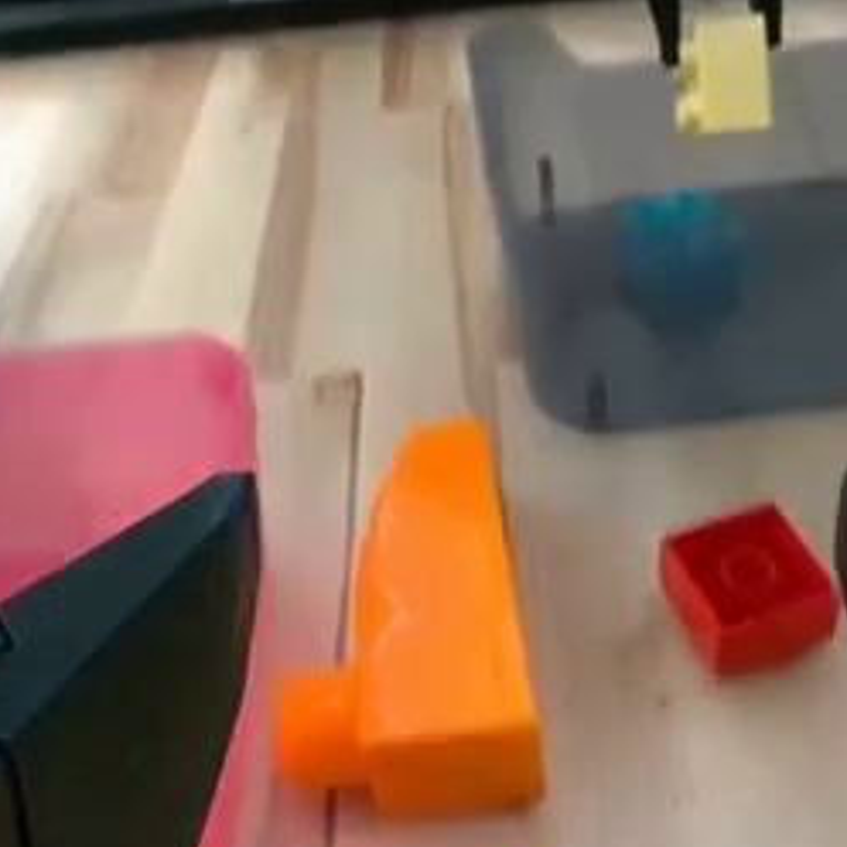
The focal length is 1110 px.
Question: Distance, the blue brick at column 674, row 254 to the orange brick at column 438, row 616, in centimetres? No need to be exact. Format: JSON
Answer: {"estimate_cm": 11}

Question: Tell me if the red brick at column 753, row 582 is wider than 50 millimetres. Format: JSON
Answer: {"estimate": false}

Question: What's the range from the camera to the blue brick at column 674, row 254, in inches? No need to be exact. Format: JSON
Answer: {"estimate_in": 11}

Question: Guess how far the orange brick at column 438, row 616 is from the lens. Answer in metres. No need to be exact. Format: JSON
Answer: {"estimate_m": 0.25}

